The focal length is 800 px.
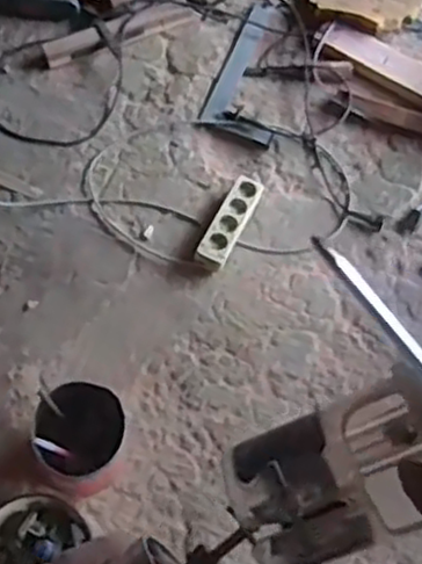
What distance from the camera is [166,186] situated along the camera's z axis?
1564mm

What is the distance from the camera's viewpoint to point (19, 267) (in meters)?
1.480

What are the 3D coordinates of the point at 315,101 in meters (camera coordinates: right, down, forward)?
(0.216, -0.372, 1.660)

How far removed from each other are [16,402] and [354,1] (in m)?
1.071

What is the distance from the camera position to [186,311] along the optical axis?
1.470 metres

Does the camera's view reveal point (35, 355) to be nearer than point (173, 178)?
Yes

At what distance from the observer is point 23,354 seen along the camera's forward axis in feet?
4.622

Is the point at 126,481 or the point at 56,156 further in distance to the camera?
the point at 56,156

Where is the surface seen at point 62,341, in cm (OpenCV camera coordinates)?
(-26.6, 10.7, 142.2)

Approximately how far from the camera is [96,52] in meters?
1.667

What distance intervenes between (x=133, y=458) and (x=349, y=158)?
0.742m

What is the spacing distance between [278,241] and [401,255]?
0.779ft

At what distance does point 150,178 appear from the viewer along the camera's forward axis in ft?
5.161

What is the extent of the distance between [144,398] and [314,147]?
626 millimetres

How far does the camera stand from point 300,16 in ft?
5.698

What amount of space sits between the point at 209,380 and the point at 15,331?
0.357m

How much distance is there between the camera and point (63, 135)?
63.05 inches

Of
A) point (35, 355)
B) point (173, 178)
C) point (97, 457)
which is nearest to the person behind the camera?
point (97, 457)

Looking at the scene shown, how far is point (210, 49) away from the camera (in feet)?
5.613

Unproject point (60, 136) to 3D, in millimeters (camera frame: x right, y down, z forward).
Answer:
(-302, -292, 1600)

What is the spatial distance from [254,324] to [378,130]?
0.501 m

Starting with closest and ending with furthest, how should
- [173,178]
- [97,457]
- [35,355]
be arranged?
1. [97,457]
2. [35,355]
3. [173,178]
